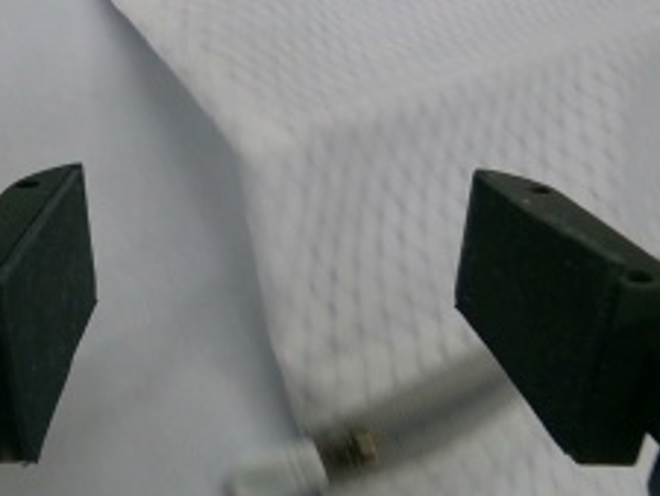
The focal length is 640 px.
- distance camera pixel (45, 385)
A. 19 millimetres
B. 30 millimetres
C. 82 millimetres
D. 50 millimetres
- C
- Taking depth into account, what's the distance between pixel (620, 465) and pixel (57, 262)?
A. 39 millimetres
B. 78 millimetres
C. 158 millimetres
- B
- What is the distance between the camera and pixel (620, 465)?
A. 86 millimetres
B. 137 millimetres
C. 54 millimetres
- A
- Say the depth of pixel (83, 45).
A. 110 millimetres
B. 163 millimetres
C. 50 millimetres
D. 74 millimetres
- B
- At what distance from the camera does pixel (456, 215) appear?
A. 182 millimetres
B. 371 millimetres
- A
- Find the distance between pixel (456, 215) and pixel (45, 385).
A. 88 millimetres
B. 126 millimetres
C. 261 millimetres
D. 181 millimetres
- B
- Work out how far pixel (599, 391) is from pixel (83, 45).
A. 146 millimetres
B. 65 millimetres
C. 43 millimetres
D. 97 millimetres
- A
